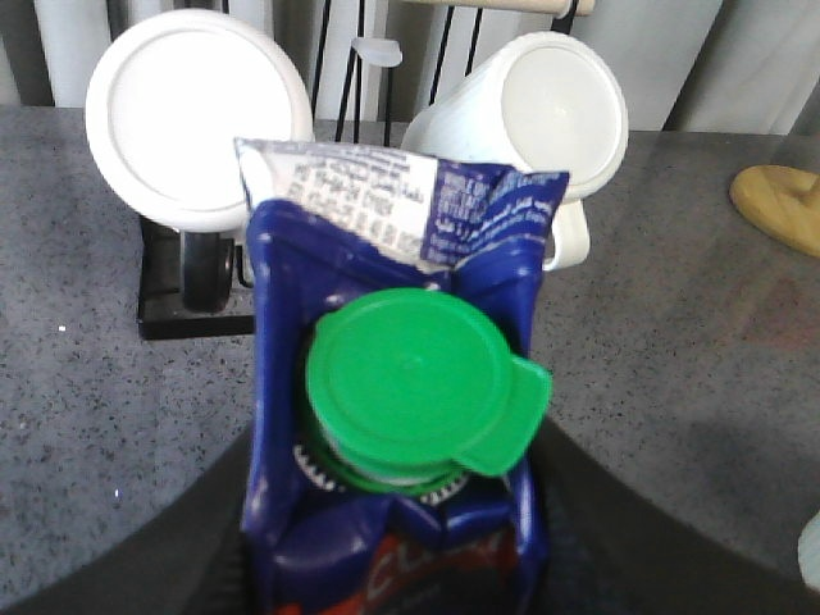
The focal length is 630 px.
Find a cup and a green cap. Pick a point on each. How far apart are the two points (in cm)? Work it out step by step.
Cup: pixel (542, 108), depth ≈ 27.7 cm
Green cap: pixel (423, 396), depth ≈ 8.3 cm
Gap across the image ≈ 10.7 cm
Depth gap = 27.7 − 8.3 = 19.4 cm
Total distance = √(gap across the image² + depth gap²) = √(10.7² + 19.4²) = 22.2 cm
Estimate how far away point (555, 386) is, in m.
0.363
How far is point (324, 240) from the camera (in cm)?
9.2
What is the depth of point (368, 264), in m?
0.095
